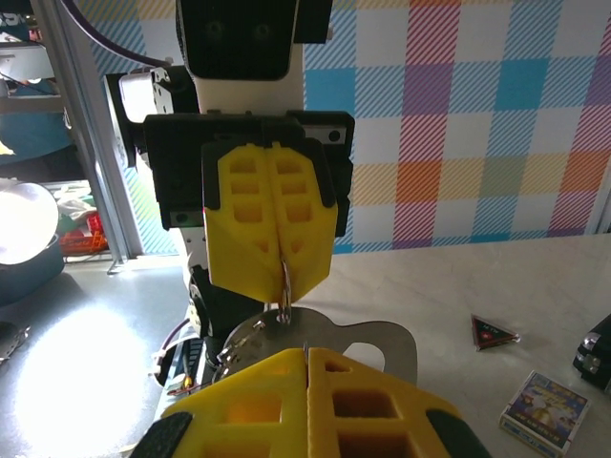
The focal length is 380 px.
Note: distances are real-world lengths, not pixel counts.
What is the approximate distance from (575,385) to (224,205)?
50.9 centimetres

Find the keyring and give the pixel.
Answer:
(286, 303)

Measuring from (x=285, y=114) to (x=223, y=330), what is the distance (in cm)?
29.0

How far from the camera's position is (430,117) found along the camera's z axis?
691mm

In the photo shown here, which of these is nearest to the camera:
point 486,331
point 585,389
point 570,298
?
point 585,389

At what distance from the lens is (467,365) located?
0.478m

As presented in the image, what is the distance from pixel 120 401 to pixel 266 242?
0.437 m

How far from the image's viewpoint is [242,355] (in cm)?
13.6

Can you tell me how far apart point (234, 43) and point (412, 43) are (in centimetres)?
58.4

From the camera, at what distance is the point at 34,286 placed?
652mm

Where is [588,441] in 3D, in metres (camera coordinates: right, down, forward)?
(0.295, 0.217, 0.383)

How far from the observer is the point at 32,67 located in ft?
2.536

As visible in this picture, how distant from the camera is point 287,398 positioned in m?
0.068

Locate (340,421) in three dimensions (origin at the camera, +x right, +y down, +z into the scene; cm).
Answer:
(0.6, 3.1, 6.1)

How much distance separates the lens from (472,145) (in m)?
0.721

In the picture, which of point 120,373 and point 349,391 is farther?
point 120,373

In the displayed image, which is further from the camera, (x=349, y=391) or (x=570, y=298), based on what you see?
(x=570, y=298)

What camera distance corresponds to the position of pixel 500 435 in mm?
394
